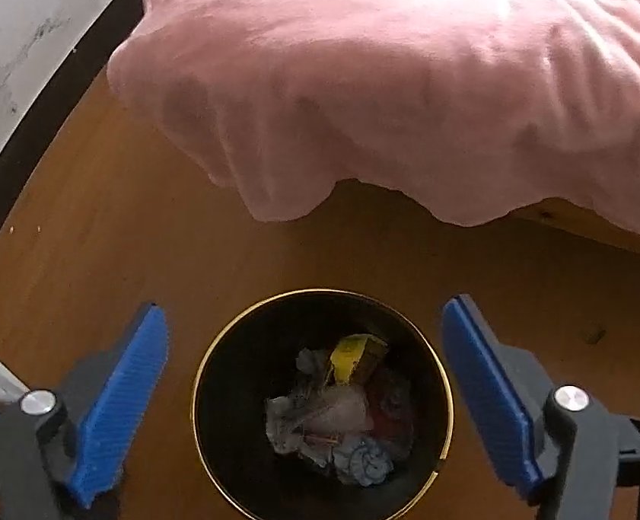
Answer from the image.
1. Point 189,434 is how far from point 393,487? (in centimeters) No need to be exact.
approximately 36 cm
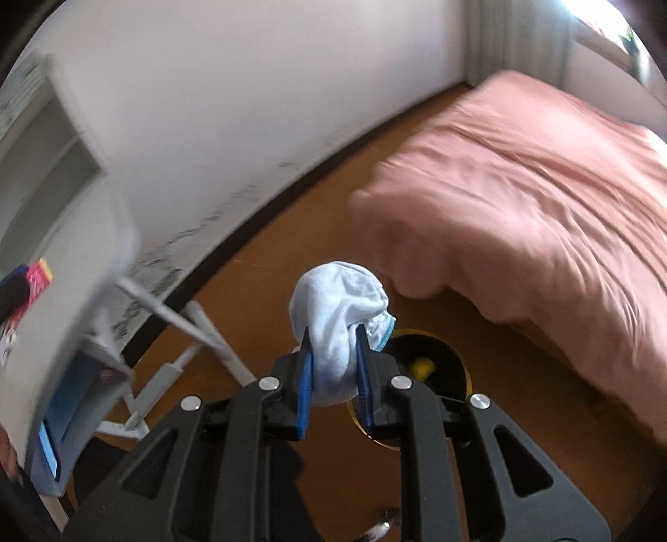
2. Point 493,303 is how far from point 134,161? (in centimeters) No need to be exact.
approximately 101 cm
